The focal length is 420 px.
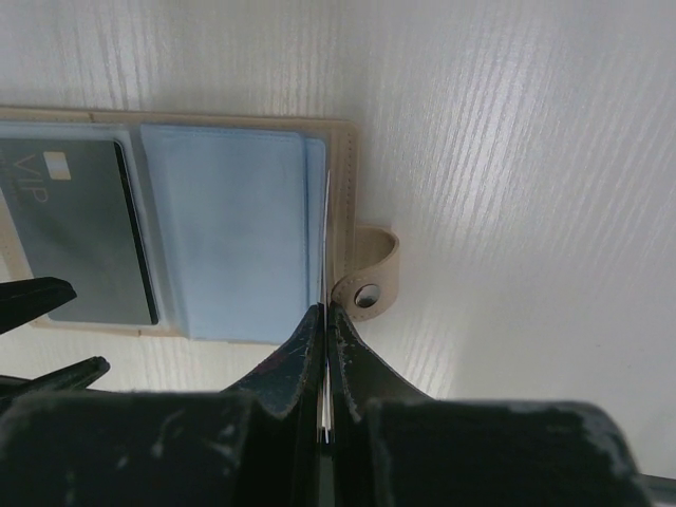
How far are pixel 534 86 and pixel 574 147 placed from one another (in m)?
0.027

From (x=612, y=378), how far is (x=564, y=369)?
23 millimetres

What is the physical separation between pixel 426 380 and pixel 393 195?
0.096 meters

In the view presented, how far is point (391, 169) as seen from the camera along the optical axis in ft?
0.517

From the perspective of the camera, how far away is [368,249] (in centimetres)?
17.1

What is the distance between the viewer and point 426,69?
14.1 centimetres

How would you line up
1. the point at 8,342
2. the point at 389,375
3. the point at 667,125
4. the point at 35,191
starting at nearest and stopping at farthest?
the point at 389,375
the point at 667,125
the point at 35,191
the point at 8,342

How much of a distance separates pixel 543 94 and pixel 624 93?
0.027 metres

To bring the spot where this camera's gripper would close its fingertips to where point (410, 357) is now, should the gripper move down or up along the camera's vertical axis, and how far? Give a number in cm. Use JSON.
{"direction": "down", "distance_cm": 2.8}

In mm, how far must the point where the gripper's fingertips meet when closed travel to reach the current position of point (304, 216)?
40

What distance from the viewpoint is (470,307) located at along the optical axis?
7.13 inches

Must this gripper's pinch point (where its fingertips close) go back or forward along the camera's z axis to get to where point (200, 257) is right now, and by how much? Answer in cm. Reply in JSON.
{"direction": "forward", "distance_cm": 2.7}

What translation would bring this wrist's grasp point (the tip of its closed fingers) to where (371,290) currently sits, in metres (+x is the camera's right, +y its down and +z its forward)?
(0.017, -0.007, 0.014)

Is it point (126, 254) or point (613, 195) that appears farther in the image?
point (126, 254)

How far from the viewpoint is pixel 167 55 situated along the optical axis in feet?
0.481

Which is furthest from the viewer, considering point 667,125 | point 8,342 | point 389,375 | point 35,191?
point 8,342

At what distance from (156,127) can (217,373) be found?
12.3cm

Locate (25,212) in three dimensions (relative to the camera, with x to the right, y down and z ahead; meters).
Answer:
(-0.132, -0.019, 0.174)

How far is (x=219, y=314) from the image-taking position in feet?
0.618

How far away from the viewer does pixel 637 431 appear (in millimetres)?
204

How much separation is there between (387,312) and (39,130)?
0.522 feet

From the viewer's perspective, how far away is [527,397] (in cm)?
20.1

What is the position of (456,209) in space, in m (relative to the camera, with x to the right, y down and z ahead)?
(0.047, -0.019, 0.162)

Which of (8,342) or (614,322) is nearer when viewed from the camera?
(614,322)

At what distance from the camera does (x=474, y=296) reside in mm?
179

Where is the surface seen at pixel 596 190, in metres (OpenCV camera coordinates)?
(0.097, -0.025, 0.154)

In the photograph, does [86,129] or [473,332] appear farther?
[473,332]
